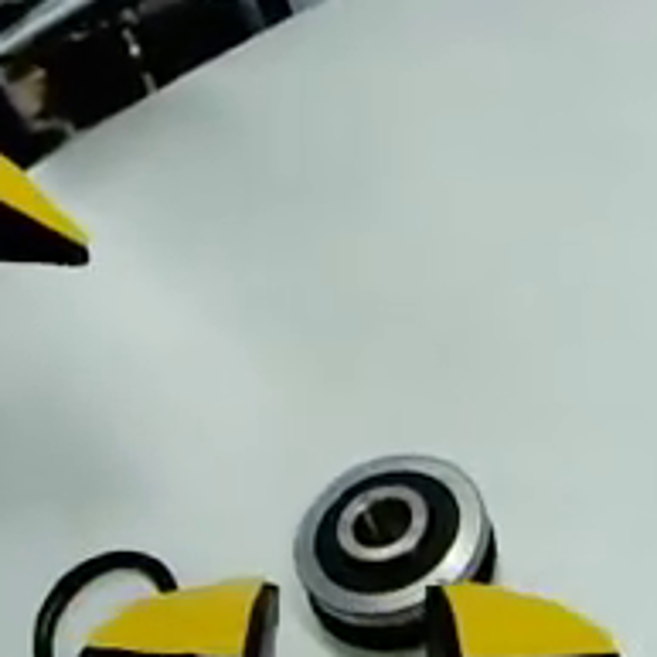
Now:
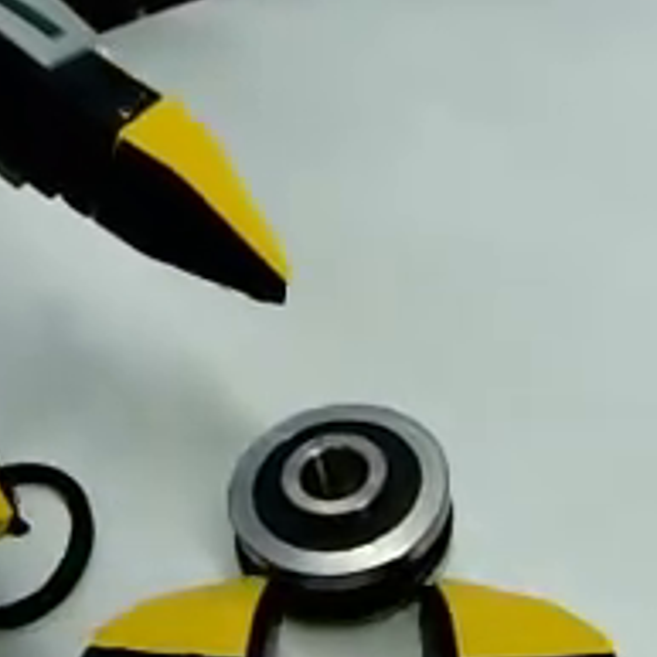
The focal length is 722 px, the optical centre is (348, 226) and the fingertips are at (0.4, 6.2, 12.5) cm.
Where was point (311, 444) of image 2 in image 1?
[359, 499]
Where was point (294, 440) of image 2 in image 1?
[344, 498]
